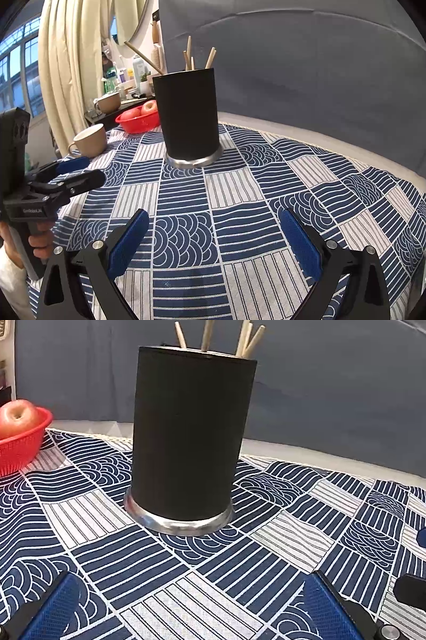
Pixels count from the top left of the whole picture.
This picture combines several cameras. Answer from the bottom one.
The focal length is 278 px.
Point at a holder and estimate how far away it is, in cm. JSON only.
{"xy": [190, 431], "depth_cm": 21.6}
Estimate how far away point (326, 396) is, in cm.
43.6
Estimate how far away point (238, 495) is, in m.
0.335
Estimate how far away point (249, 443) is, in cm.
48.9
